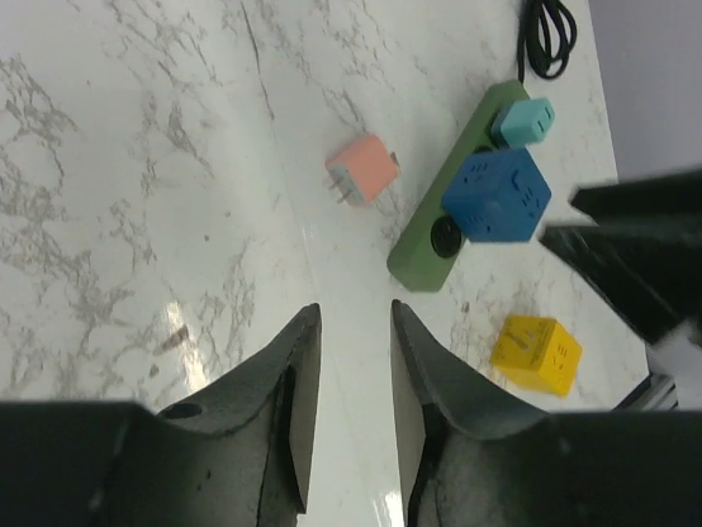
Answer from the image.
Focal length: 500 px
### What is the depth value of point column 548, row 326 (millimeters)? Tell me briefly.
The depth is 484mm.

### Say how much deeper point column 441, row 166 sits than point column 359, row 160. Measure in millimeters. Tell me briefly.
89mm.

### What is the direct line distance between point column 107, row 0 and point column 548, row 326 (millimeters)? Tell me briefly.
Close to 449mm.

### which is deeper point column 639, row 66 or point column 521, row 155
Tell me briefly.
It's point column 639, row 66.

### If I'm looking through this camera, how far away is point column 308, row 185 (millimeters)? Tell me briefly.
That's 387mm.

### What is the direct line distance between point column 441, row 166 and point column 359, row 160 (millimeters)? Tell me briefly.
It comes to 121mm.

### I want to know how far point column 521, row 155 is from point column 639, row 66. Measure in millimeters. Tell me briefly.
Approximately 432mm.

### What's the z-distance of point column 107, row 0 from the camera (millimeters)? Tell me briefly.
About 304mm from the camera.

